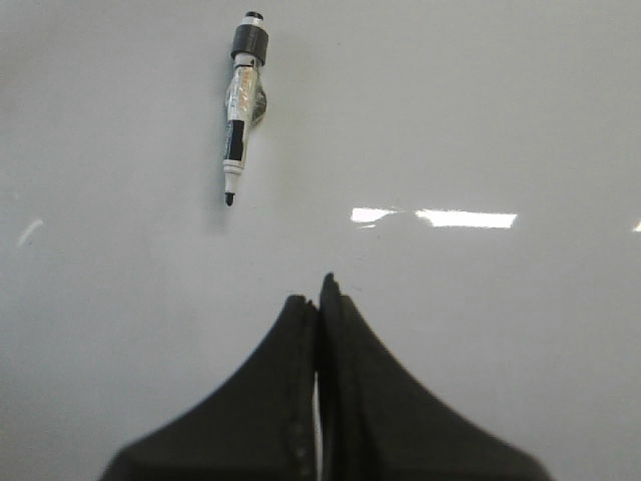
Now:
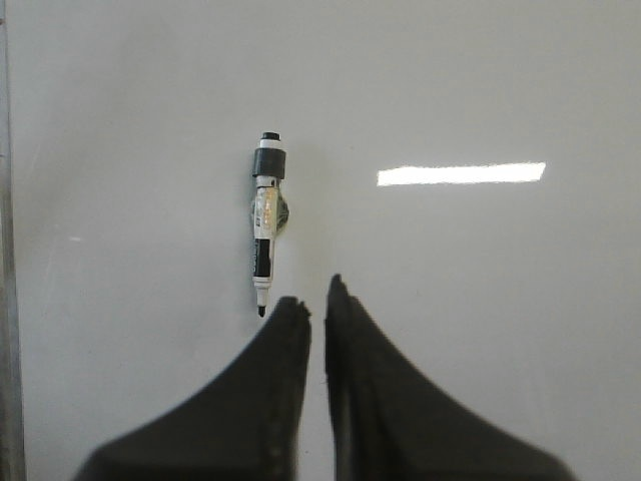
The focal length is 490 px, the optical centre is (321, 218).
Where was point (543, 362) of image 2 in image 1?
[526, 276]
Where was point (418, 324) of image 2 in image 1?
[396, 230]
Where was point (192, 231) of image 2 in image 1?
[162, 119]
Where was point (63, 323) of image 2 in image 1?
[8, 207]
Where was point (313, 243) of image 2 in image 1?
[291, 139]
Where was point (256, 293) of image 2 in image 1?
[226, 179]
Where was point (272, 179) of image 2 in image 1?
[252, 59]
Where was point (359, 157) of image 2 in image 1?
[344, 55]
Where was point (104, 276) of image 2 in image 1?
[60, 159]
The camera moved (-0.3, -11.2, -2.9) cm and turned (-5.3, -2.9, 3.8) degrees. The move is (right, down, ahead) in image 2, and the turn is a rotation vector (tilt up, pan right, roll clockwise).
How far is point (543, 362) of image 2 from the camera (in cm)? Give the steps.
In image 1: (526, 276)
Lens distortion: small
Without the rotation = (526, 276) rotated by (5.3, 2.9, -3.8) degrees = (557, 216)
Shift in y = 216 - 362 = -146 px
Pixels from centre = 216 - 218 = -2 px
Depth = (focal length · move down - pixels from centre · move ahead) / shift = (490 · (-11.2) - (-2) · (-2.9)) / (-146) = (-5488 - 5.8) / (-146) = -5493.8 / (-146) = 37.6 cm
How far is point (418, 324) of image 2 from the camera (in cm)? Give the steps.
In image 1: (396, 230)
Lens distortion: small
Without the rotation = (396, 230) rotated by (5.3, 2.9, -3.8) degrees = (421, 179)
Shift in y = 179 - 324 = -145 px
Pixels from centre = 179 - 218 = -39 px
Depth = (focal length · move down - pixels from centre · move ahead) / shift = (490 · (-11.2) - (-39) · (-2.9)) / (-145) = (-5488 - 113.1) / (-145) = -5601.1 / (-145) = 38.6 cm
